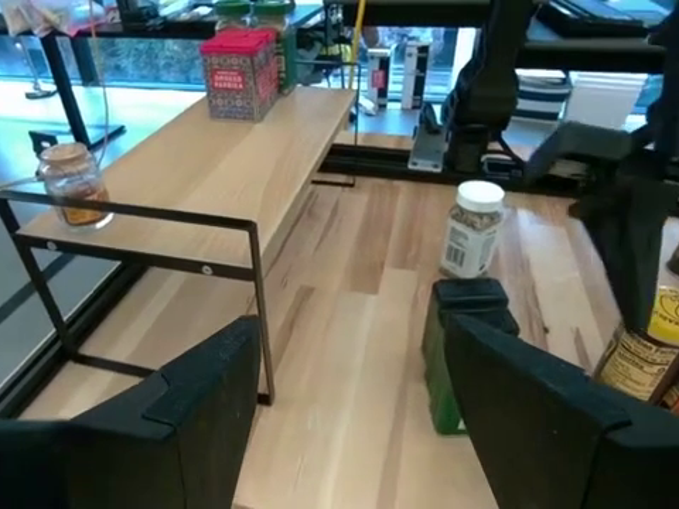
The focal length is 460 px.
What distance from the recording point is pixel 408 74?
3.239m

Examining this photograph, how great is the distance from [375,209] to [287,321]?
0.250 meters

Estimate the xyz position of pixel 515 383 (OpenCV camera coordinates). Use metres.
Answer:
(0.028, 0.021, 0.075)

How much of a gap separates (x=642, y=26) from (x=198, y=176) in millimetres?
1157

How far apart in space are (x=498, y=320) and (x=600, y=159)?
0.156 meters

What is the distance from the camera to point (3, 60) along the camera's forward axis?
3396 millimetres

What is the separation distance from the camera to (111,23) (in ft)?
6.507

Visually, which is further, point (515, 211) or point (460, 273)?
point (515, 211)

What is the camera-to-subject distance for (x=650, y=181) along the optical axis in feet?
0.787

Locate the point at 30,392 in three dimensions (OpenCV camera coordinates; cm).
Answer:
(-27.3, 12.2, 37.9)

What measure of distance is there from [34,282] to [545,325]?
488 millimetres

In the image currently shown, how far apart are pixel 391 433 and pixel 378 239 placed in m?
0.277

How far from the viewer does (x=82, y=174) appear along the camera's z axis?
1.021 ft

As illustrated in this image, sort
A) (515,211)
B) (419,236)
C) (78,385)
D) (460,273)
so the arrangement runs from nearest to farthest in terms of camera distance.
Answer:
1. (78,385)
2. (460,273)
3. (419,236)
4. (515,211)

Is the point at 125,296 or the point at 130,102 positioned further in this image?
the point at 130,102

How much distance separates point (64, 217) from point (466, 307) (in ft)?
1.029

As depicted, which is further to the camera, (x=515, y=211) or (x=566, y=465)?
(x=515, y=211)

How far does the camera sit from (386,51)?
3317mm

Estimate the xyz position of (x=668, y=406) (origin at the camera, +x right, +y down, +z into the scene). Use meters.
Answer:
(0.259, 0.120, 0.380)

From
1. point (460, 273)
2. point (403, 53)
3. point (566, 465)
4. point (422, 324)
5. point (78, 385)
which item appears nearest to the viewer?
point (566, 465)

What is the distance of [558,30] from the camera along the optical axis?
3.733 ft

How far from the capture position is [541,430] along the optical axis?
69mm

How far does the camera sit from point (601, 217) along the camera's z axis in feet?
0.887
